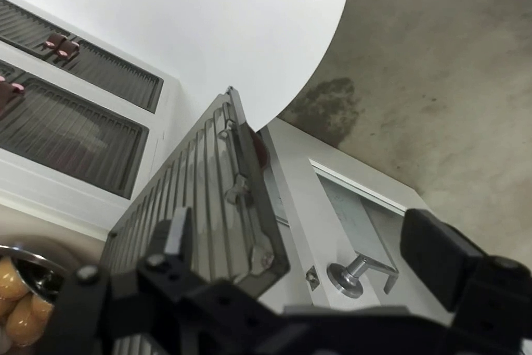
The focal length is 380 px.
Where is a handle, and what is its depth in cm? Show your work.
Pixel: (344, 275)
Edges: (351, 297), (369, 257)
Size in the image = √((369 - 351)² + (297 - 257)²) = 44 px
Real size ≈ 9.4 cm
Depth = focal length · real size / size in the image = 380 · 9.4 / 44 = 81.2 cm
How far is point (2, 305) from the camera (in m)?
0.40
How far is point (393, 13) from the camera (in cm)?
154.8
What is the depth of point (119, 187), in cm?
43.9
